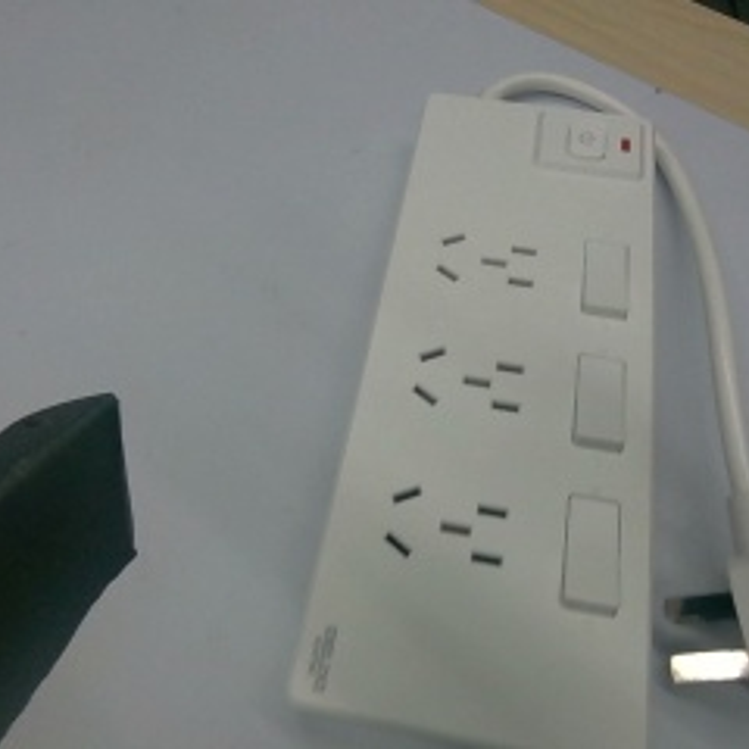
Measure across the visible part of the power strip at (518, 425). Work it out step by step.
Real size ≈ 8.2 cm
Opposite edges: (358, 406), (649, 441)
Apparent size = √((649 - 358)² + (441 - 406)²) = 293 px
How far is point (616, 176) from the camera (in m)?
0.23
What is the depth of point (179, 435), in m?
0.22
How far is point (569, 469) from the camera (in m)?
0.18
